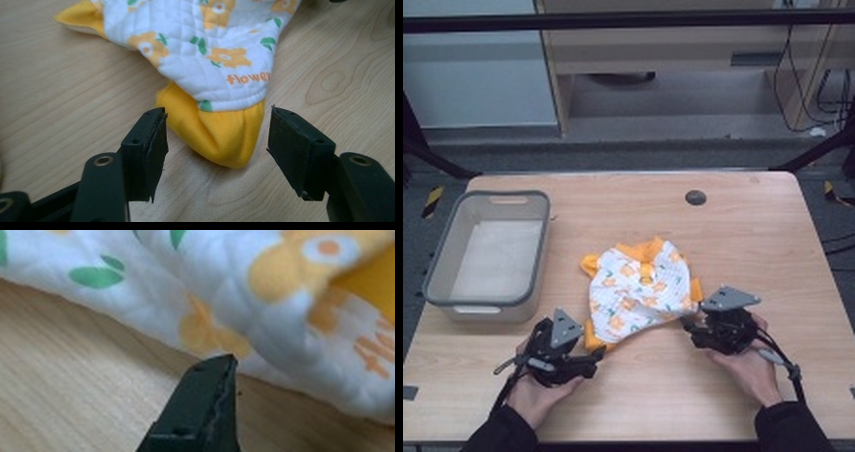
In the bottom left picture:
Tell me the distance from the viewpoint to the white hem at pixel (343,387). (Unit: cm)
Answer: Estimated at 9.0 centimetres.
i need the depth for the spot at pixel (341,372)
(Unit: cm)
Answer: The spot at pixel (341,372) sits about 9.0 centimetres away.
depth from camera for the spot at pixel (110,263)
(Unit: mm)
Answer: Somewhere near 129 millimetres.
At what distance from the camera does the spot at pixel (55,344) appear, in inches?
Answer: Its depth is about 6.1 inches.
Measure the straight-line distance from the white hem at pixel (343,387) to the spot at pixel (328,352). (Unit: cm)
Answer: I'd say 0.8 centimetres.
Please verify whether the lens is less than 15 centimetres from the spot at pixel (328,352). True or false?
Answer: True.
